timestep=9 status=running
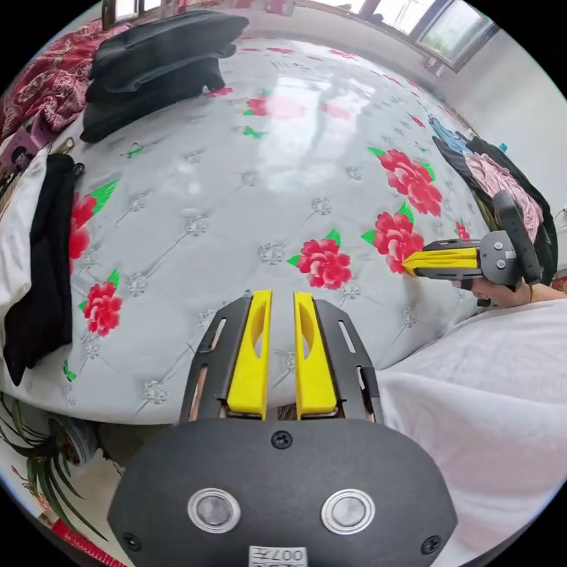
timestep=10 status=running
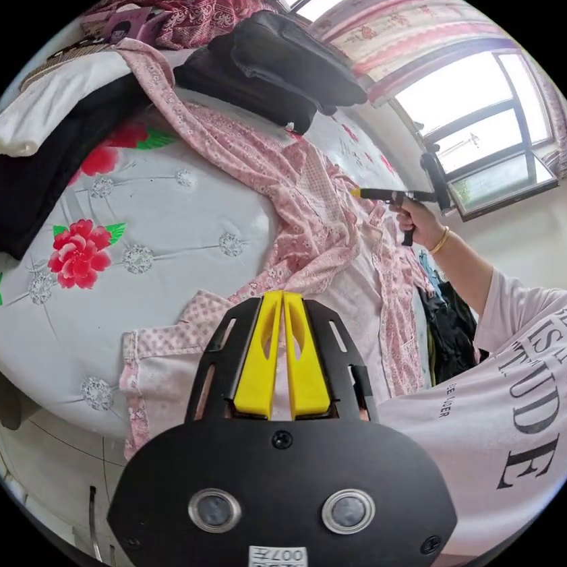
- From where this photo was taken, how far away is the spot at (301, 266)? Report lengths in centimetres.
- 36.1 cm
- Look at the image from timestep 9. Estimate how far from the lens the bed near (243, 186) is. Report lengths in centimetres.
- 31.7 cm
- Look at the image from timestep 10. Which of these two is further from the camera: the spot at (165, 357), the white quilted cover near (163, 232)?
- the white quilted cover near (163, 232)
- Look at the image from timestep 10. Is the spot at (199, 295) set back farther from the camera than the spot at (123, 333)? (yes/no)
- yes
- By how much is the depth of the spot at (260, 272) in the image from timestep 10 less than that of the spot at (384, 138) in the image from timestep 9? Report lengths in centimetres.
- 12.1 cm
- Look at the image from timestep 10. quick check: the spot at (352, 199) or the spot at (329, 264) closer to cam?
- the spot at (329, 264)
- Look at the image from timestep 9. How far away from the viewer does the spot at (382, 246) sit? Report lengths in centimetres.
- 33.3 cm
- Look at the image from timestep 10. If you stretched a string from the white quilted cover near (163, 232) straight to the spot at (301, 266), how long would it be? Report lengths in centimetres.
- 24.3 cm
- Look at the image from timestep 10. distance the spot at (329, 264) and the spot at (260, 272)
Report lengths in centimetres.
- 16.9 cm
